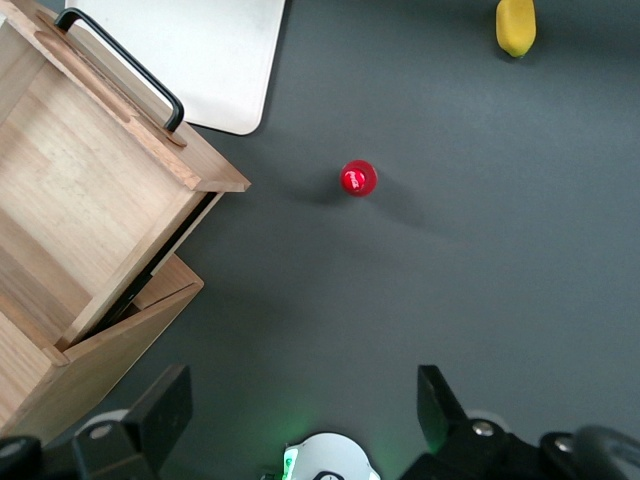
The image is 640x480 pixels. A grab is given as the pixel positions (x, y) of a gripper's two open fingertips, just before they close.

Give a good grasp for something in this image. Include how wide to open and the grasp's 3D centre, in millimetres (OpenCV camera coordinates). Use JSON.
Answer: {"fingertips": [[340, 194], [372, 170]], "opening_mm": 52, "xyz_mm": [41, -75, 500]}

